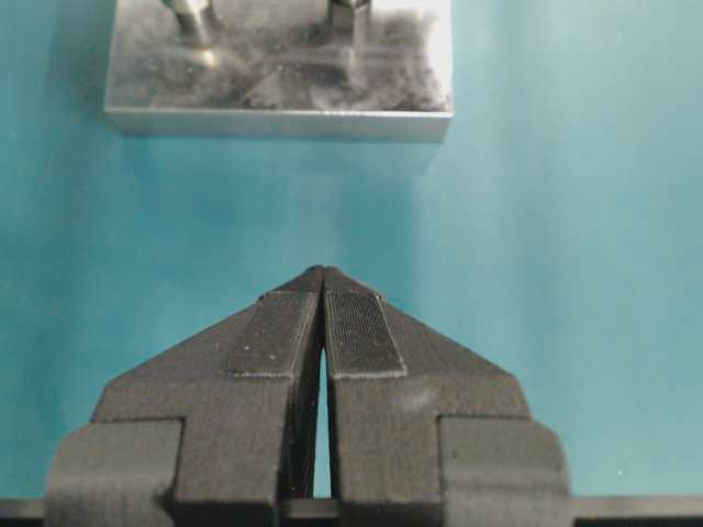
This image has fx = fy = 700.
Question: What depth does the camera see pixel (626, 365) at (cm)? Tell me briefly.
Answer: Pixel (626, 365) appears at a camera distance of 29.6 centimetres.

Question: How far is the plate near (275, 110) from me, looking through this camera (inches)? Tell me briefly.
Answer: From the lens, the plate near (275, 110) is about 11.9 inches away.

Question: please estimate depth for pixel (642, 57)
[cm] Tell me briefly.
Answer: In camera coordinates, pixel (642, 57) has a depth of 33.6 centimetres.

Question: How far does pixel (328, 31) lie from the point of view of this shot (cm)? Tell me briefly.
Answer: In camera coordinates, pixel (328, 31) has a depth of 31.3 centimetres.

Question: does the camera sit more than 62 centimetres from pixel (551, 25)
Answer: no

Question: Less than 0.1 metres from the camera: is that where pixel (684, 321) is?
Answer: no

